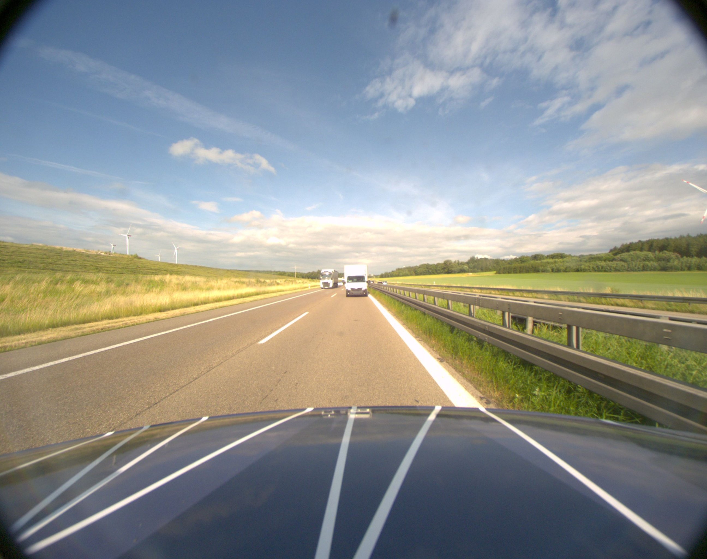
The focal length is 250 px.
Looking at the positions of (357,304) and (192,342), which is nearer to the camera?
(192,342)

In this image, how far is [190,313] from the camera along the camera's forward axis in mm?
14160

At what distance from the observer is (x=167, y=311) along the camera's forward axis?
16023 millimetres

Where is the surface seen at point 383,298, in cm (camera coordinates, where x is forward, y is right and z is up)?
(1779, 208, -114)

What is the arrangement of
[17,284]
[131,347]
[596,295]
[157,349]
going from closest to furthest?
[157,349]
[131,347]
[596,295]
[17,284]

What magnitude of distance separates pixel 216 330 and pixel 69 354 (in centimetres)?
348

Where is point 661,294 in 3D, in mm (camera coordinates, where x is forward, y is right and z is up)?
(13752, 16972, -696)

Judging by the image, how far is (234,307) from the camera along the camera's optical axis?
710 inches

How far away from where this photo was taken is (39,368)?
5385 millimetres

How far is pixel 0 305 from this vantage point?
13.2 metres

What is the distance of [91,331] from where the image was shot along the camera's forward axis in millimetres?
9814

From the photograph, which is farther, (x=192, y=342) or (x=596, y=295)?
(x=596, y=295)

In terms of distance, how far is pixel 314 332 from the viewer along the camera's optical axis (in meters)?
7.98

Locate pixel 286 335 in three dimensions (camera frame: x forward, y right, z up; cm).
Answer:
(773, -212, -165)

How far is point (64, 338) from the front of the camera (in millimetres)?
8610

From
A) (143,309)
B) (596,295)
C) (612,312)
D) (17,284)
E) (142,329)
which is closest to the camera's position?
(142,329)

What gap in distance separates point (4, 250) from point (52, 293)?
4051 centimetres

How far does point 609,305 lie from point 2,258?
6390 centimetres

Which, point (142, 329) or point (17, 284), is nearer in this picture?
point (142, 329)

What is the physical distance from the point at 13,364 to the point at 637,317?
2132 cm

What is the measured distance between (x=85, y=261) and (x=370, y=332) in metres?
62.7

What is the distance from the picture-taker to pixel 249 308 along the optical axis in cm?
1686

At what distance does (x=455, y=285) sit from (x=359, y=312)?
33.3 metres
